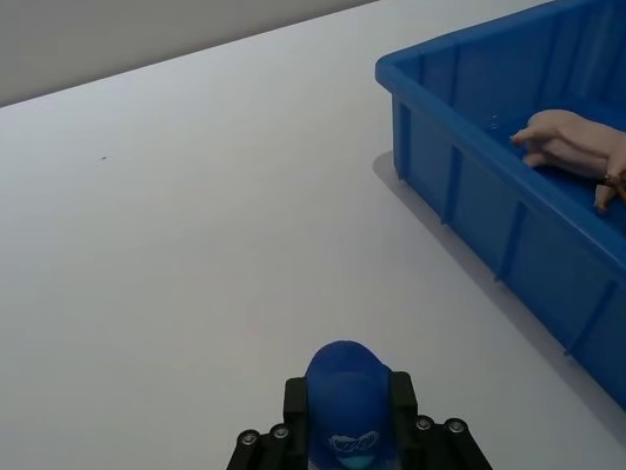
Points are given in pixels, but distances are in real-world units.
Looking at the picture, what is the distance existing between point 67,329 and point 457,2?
45.2cm

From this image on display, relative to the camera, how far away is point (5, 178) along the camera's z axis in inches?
12.15

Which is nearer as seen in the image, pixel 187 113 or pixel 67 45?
pixel 187 113

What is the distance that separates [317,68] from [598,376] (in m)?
0.303

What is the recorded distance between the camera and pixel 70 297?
23.7 cm

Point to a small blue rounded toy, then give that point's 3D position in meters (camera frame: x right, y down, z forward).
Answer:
(346, 414), at (0.011, 0.058, 0.151)

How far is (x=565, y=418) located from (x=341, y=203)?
0.510ft

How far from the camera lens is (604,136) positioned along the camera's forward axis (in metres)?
0.243

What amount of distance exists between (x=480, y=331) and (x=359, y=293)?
0.060 meters

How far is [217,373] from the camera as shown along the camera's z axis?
203mm

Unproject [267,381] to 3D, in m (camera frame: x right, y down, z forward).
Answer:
(-0.020, 0.063, 0.202)

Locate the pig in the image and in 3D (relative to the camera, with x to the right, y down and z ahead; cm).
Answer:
(598, 149), at (15.2, -4.6, 24.2)

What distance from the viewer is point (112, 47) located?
409 mm

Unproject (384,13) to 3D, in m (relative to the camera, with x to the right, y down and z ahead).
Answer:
(0.071, -0.220, 0.458)

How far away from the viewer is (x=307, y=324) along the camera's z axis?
0.221 m

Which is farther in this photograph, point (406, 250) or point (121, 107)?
point (121, 107)

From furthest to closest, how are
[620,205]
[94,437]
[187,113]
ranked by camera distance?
[187,113] > [620,205] > [94,437]

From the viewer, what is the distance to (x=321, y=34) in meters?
0.433

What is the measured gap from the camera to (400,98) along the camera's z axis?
0.229m

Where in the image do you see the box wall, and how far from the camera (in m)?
(510, 232), 0.197 m
